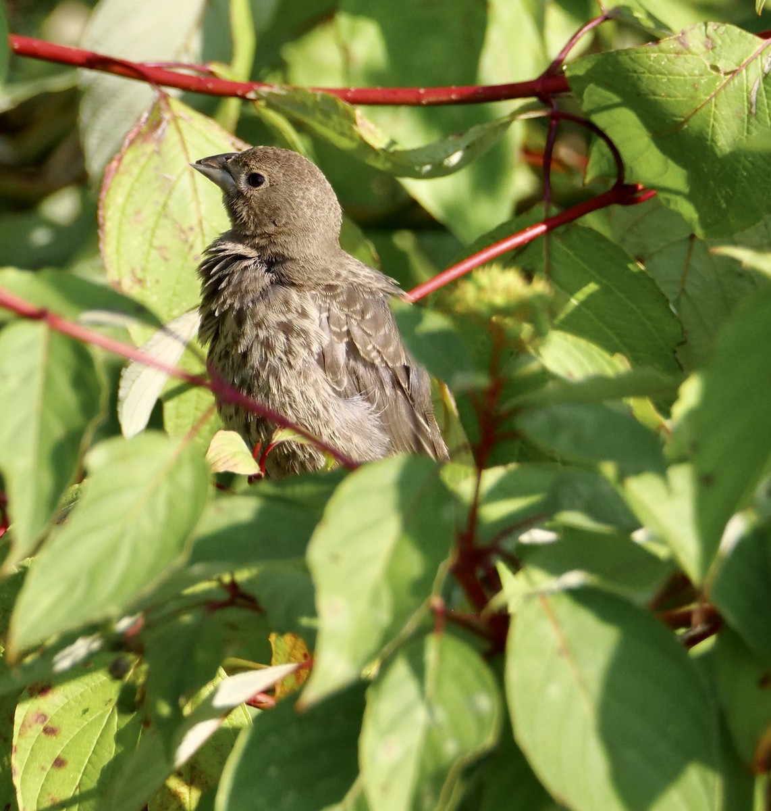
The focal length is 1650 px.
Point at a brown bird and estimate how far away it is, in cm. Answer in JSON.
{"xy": [306, 320], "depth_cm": 52.7}
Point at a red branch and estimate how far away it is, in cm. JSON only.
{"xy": [254, 86], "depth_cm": 44.2}
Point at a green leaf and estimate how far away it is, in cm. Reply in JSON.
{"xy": [375, 141], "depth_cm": 42.6}
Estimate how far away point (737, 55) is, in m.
0.391
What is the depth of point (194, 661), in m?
0.301
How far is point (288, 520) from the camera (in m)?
0.285
